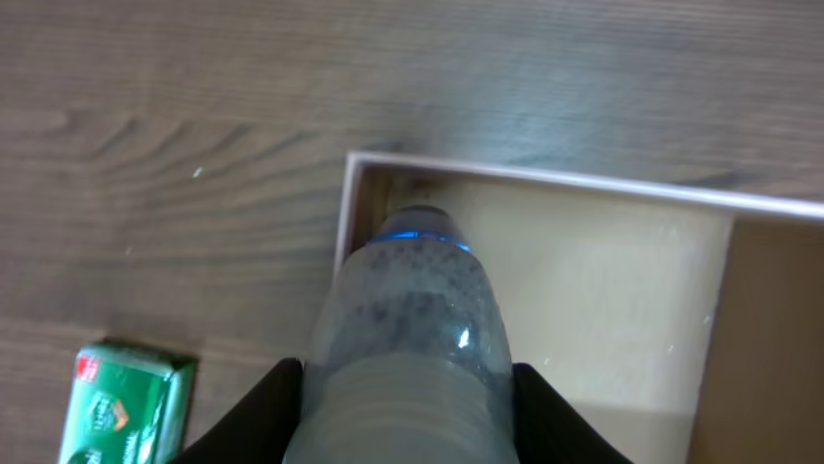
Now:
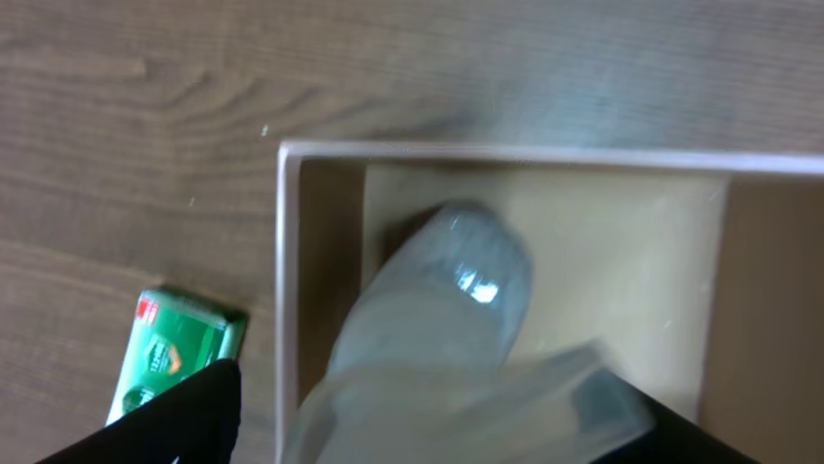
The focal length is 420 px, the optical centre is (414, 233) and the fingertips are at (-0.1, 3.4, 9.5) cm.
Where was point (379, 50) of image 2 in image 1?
[304, 85]
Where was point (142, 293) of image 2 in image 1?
[81, 349]
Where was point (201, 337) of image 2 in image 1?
[147, 388]
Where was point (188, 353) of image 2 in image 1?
[135, 407]
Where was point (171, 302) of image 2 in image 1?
[113, 355]
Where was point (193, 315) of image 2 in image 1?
[137, 366]
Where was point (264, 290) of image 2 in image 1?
[213, 333]
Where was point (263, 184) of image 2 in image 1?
[202, 226]
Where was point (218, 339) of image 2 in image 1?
[165, 388]
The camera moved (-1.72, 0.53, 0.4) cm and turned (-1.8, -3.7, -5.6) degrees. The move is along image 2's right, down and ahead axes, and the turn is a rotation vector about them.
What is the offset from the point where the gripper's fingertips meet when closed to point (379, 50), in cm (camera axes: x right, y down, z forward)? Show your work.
Match in image 1: (304, 85)
Lens distortion: small
Corrected for the turn = (304, 85) rotated by (1.8, 3.7, 5.6) degrees = (347, 63)
Shift in x = 347 - 379 = -32 px
Pixels from centre = 347 - 414 = -67 px
Depth = (focal length · move right - pixels from centre · move ahead) / shift = (420 · (-1.72) - (-67) · 0.4) / (-32) = (-722.4 - (-26.8)) / (-32) = -695.6 / (-32) = 21.7 cm
Right of the camera = (x - centre x) · depth / focal length = (379 - 414) · 21.7 / 420 = -1.8 cm
Down from the camera = (y - centre y) · depth / focal length = (50 - 233) · 21.7 / 420 = -9.5 cm
From the fingertips = (right, down, depth) - fingertips = (-1.8, -9.5, 21.7) - (-0.1, 3.4, 9.5) = (-1.7, -12.9, 12.2) cm
Between the fingers? no
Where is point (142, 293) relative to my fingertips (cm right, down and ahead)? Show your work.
Match in image 1: (81, 349)
Lens distortion: small
Corrected for the turn = (81, 349) rotated by (1.8, 3.7, 5.6) degrees = (117, 300)
Shift in x = 117 - 142 = -25 px
Pixels from centre = 117 - 414 = -297 px
Depth = (focal length · move right - pixels from centre · move ahead) / shift = (420 · (-1.72) - (-297) · 0.4) / (-25) = (-722.4 - (-118.8)) / (-25) = -603.6 / (-25) = 24.1 cm
Right of the camera ≈ -15.8 cm
Down from the camera ≈ 3.5 cm
From the fingertips = (right, down, depth) - fingertips = (-15.8, 3.5, 24.1) - (-0.1, 3.4, 9.5) = (-15.7, 0.1, 14.6) cm
Between the fingers? no
